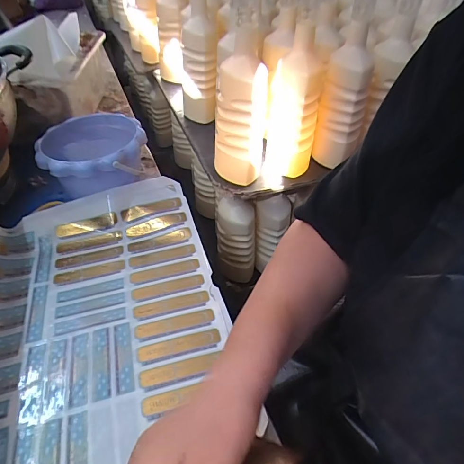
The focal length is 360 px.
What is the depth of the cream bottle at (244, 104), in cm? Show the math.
Opposite edges: (246, 23), (236, 185)
Physical size ≈ 24.0 cm
Size in pixels = √((246 - 236)² + (185 - 23)²) = 162 px
Depth = focal length · physical size / size in pixels = 360 · 24.0 / 162 = 53.3 cm
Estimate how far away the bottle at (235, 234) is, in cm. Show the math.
Opposite edges: (234, 196), (236, 283)
Physical size ≈ 17.8 cm
Size in pixels = √((236 - 234)² + (283 - 196)²) = 87 px
Depth = focal length · physical size / size in pixels = 360 · 17.8 / 87 = 73.7 cm
